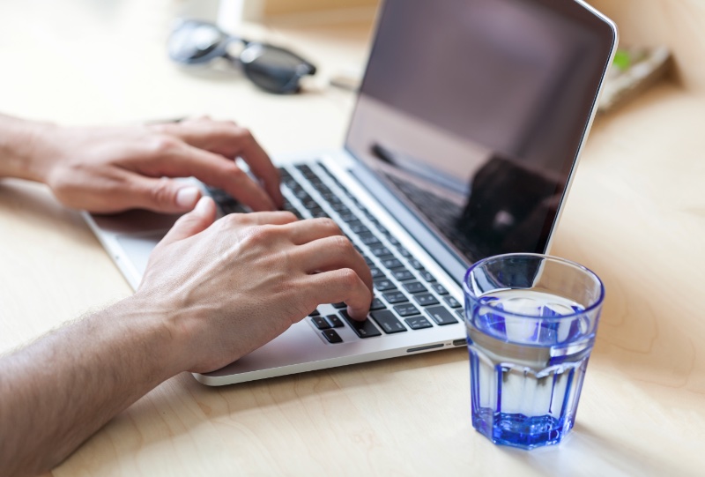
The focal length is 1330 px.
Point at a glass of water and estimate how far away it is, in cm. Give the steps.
Position in the image: (529, 346)
Edges: (520, 446), (536, 254)
Apparent size = sqrt((536 - 520)^2 + (446 - 254)^2) = 193 px
True size: about 11.2 cm
Distance = focal length * true size / apparent size = 1330 * 11.2 / 193 = 77.2 cm
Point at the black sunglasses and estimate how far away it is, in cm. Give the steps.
Position in the image: (250, 55)
Edges: (171, 34), (312, 73)
Apparent size = sqrt((312 - 171)^2 + (73 - 34)^2) = 146 px
True size: about 13.7 cm
Distance = focal length * true size / apparent size = 1330 * 13.7 / 146 = 124.8 cm
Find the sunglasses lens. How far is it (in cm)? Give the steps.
Position in the image: (274, 68)
Edges: (240, 57), (313, 73)
Apparent size = sqrt((313 - 240)^2 + (73 - 57)^2) = 75 px
True size: about 6.9 cm
Distance = focal length * true size / apparent size = 1330 * 6.9 / 75 = 122.4 cm
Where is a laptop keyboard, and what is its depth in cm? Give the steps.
Position in the image: (378, 250)
Edges: (279, 169), (429, 326)
Apparent size = sqrt((429 - 279)^2 + (326 - 169)^2) = 217 px
True size: about 15.0 cm
Distance = focal length * true size / apparent size = 1330 * 15.0 / 217 = 91.9 cm
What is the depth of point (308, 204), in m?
1.010
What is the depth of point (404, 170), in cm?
101.9
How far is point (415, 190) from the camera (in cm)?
99.8
